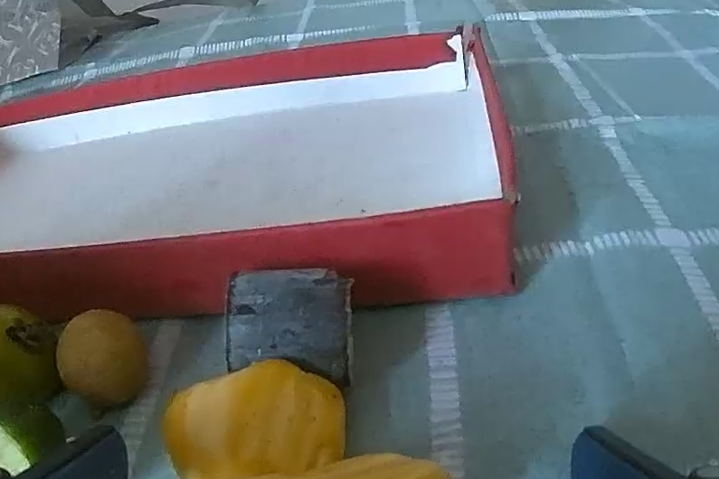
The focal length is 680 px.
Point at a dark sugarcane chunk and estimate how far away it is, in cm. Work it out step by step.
Location: (290, 327)
Endpoints: (225, 324), (351, 329)
Size in the image = sqrt((351 - 225)^2 + (329 - 324)^2) = 126 px
Physical size: about 3.4 cm
Depth = focal length * physical size / size in the image = 680 * 3.4 / 126 = 18.3 cm
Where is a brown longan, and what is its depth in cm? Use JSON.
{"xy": [101, 353], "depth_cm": 19.3}
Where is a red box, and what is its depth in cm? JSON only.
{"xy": [153, 263], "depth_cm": 22.2}
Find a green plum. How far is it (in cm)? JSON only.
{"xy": [6, 353], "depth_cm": 18.8}
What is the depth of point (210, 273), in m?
0.222
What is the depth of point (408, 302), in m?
0.222
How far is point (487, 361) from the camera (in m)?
0.194
